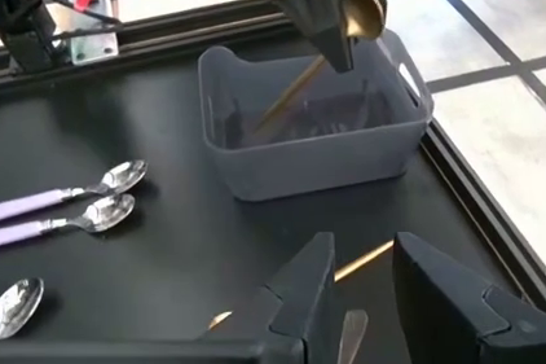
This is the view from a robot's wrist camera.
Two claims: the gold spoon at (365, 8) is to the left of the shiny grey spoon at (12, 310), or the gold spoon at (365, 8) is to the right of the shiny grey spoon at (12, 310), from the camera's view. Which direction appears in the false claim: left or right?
left

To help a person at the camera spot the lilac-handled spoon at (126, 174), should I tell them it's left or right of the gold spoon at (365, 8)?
left

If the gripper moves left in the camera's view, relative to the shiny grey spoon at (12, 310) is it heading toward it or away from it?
toward it

